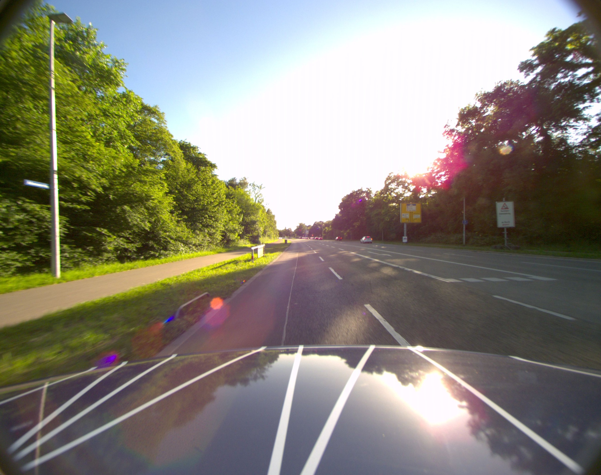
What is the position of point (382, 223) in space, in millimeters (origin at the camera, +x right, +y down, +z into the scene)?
(18136, -3695, 47497)

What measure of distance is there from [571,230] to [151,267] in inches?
1346

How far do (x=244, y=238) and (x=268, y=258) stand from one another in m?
23.4

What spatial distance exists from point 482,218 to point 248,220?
33.7 meters

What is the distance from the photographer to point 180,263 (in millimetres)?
12907

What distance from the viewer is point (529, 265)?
10.5 meters

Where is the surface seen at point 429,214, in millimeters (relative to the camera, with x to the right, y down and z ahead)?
(20617, -4138, 34077)

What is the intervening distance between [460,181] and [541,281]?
64.3ft

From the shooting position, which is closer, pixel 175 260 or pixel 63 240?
pixel 63 240

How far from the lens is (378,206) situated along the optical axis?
2136 inches

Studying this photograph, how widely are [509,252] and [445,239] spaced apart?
1479cm

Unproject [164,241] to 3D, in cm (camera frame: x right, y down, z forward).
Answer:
(-868, 8, 1338)

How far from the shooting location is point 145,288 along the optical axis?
22.8 feet

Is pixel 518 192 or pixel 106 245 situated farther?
pixel 518 192

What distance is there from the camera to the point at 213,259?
15.6m

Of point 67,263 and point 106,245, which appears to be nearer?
point 67,263

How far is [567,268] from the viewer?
9.32 metres

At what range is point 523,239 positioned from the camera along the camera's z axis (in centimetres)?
1998

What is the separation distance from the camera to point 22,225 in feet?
22.6

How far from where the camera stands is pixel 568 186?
1792 centimetres

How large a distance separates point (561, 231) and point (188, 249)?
31.3 metres

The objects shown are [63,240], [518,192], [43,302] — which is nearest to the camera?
[43,302]

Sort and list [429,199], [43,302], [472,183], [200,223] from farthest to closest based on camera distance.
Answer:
[429,199], [472,183], [200,223], [43,302]
